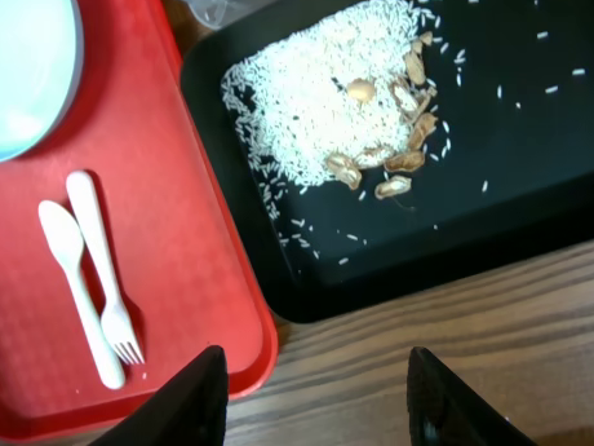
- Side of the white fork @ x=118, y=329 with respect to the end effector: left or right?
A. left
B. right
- A. left
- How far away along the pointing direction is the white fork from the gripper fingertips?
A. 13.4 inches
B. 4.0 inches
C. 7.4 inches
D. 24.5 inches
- C. 7.4 inches
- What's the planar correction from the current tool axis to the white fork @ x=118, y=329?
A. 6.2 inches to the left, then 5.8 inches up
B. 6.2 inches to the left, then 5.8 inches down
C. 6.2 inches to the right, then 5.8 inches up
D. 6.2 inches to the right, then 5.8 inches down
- B. 6.2 inches to the left, then 5.8 inches down
